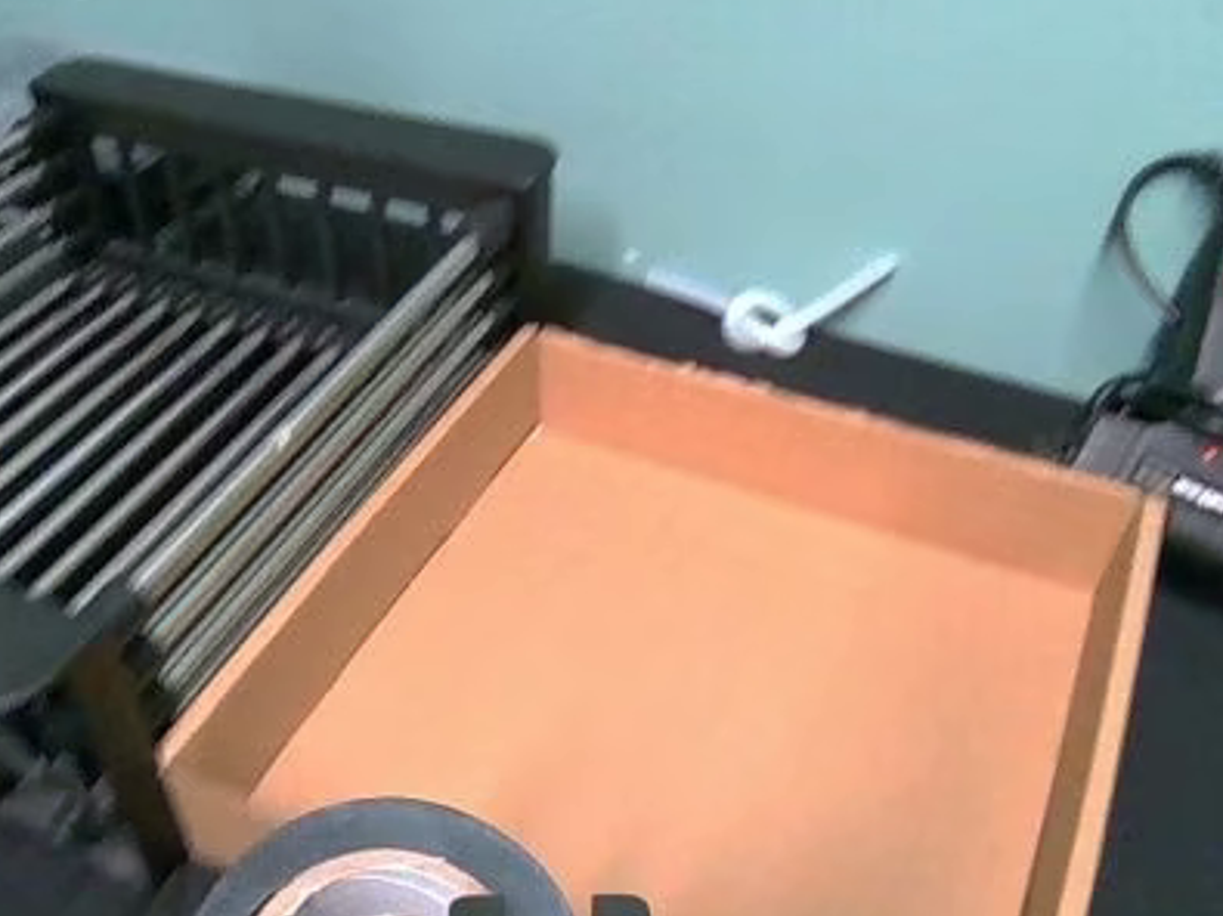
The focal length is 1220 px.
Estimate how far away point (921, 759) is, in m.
0.324
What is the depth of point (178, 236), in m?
0.488
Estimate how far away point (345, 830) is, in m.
0.190
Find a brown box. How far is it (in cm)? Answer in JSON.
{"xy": [778, 660], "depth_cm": 35.0}
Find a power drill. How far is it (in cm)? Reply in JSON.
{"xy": [1212, 422], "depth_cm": 34.5}
